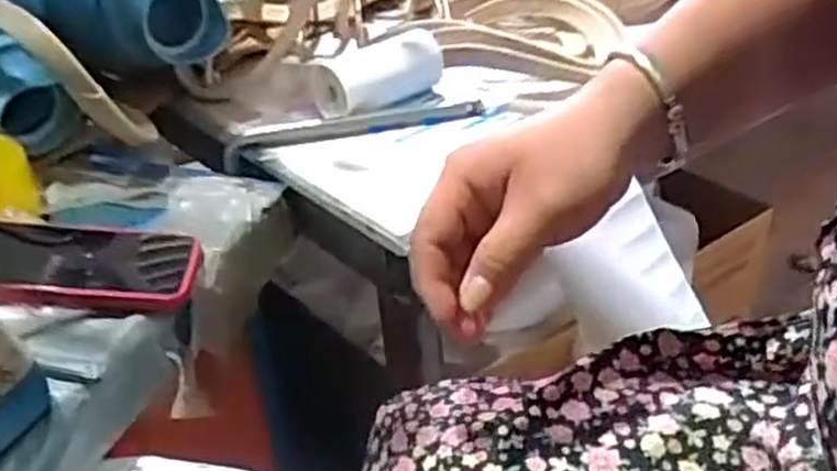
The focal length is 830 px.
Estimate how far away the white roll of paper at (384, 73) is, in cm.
75.3
